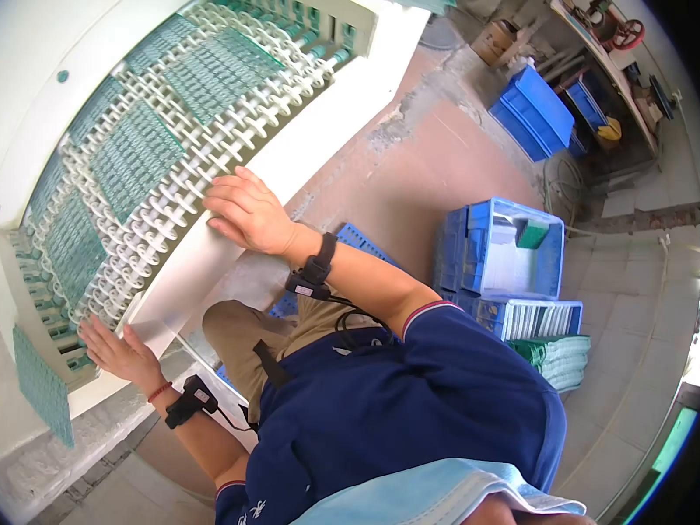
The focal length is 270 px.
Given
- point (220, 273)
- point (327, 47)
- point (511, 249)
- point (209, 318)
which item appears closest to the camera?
point (327, 47)

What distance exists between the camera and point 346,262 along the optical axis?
14.73 inches

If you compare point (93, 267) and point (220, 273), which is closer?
point (93, 267)

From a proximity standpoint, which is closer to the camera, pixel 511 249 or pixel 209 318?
pixel 209 318

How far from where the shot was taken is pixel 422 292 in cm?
36.5

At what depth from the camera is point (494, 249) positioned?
92.6 cm

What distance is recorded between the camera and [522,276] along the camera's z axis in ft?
3.329

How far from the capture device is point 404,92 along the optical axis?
4.204 ft

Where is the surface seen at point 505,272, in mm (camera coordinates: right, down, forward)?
(628, 43, 950)

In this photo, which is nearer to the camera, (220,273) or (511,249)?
(220,273)

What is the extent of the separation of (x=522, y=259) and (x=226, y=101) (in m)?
1.208

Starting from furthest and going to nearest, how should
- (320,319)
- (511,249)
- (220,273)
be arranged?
(511,249) → (220,273) → (320,319)

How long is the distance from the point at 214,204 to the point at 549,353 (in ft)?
3.067

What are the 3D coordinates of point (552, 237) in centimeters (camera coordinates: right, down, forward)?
(92.8, -10.2, 96.4)

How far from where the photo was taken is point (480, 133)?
4.368 feet

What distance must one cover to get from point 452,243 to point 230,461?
1.029 m

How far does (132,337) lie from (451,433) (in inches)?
16.56

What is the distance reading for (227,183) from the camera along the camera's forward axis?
300mm

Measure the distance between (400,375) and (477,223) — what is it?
2.687ft

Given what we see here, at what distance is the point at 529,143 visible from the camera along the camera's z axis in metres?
1.240

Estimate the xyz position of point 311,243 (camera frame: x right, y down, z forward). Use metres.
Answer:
(-0.054, -0.028, 0.378)

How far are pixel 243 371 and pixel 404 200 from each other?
106.8 cm

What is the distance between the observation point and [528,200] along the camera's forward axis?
1398mm
